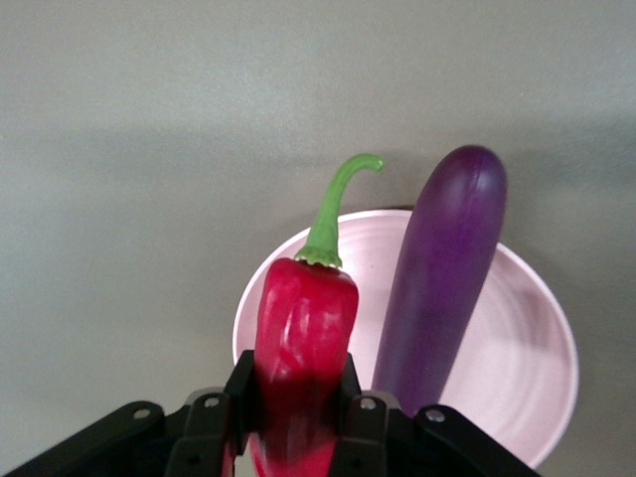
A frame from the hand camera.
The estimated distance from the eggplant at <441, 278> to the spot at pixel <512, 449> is 14.3cm.
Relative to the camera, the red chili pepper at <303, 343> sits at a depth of 11.9cm.
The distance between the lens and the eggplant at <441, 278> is 16.6cm.
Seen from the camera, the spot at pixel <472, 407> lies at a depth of 24.5cm.
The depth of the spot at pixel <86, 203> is 27.8cm.
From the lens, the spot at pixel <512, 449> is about 23.1cm away.
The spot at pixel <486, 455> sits 9.4cm from the camera.
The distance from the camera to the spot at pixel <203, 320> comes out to 28.3cm.
